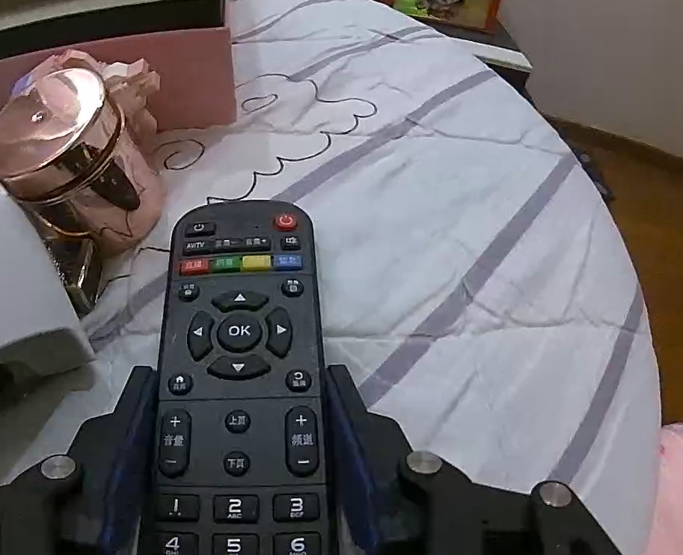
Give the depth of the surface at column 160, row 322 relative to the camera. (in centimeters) I'd say 12.6 centimeters.
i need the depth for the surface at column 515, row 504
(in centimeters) Around 7.6 centimeters.
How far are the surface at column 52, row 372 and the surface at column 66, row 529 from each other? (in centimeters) Roughly 6.5 centimeters in a straight line.
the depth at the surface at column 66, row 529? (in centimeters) Somewhere near 5.7 centimeters.
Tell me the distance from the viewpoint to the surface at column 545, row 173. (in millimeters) Depth: 191 millimeters.
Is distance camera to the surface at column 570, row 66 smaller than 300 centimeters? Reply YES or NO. YES
